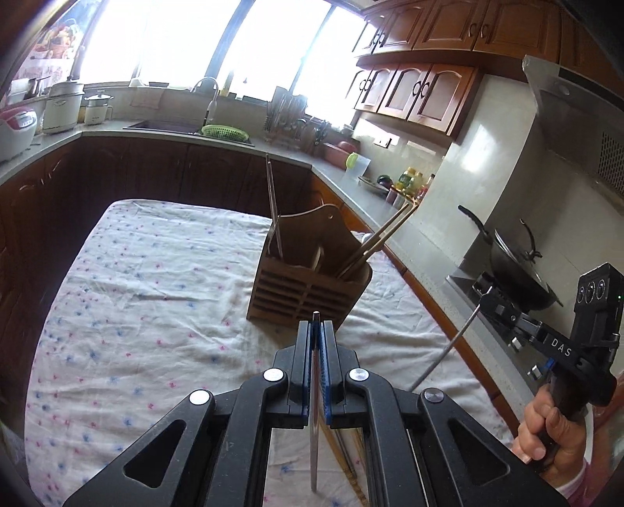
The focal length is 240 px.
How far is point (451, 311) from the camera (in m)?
0.53
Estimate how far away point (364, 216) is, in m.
0.87
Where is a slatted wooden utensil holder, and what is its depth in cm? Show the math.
Position in the image: (293, 286)
Edges: (260, 255), (370, 279)
Size in the image = √((370 - 260)² + (279 - 255)²) = 113 px
Actual size ≈ 14.5 cm
Depth = focal length · actual size / size in the image = 240 · 14.5 / 113 = 30.8 cm
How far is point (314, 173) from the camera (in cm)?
127.3
